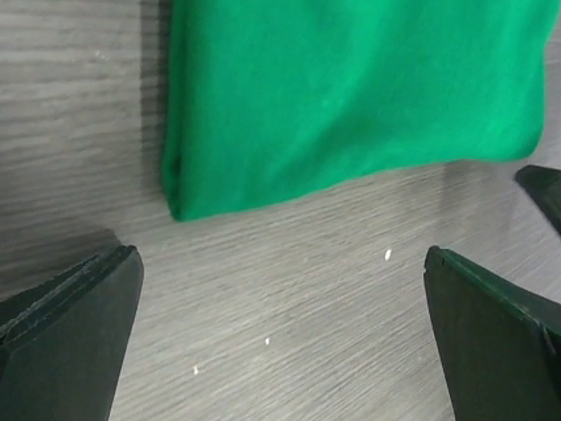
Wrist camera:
The estimated depth of the point at (x=455, y=336) from the camera is one hundred twenty-two millimetres.
Measured point to point, the point at (x=29, y=335) and the point at (x=257, y=122) are eighty-eight millimetres apart.
Looking at the point at (x=275, y=111) and the point at (x=82, y=404), the camera sits closer to the point at (x=82, y=404).
The estimated depth of the point at (x=390, y=152) from the camera is one hundred eighty-nine millimetres.
The z-distance from the camera to the point at (x=257, y=122) is one hundred fifty-three millimetres.
The point at (x=82, y=404) and the point at (x=455, y=336) are eighty-four millimetres apart.
The camera is separated from the point at (x=29, y=335) by eighty-eight millimetres.
A straight line from the point at (x=274, y=178) to the point at (x=390, y=152) would be forty-nine millimetres long.
